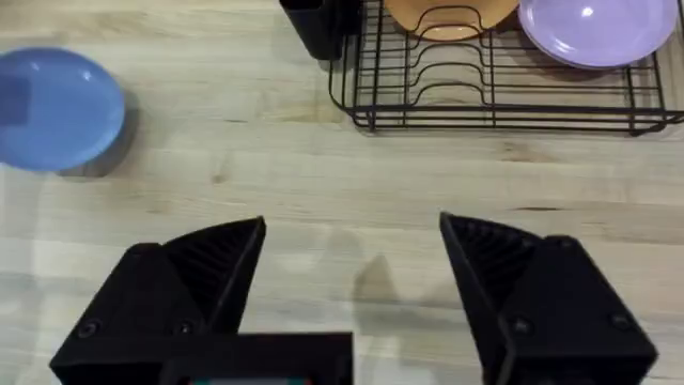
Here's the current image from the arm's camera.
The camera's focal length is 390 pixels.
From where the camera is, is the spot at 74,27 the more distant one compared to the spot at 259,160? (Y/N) Y
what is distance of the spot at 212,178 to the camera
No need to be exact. approximately 21 inches
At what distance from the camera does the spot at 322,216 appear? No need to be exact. approximately 20 inches
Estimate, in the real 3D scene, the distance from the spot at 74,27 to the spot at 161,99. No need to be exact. approximately 9 inches
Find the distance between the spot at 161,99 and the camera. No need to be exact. approximately 22 inches
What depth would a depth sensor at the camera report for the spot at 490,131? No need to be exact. approximately 20 inches
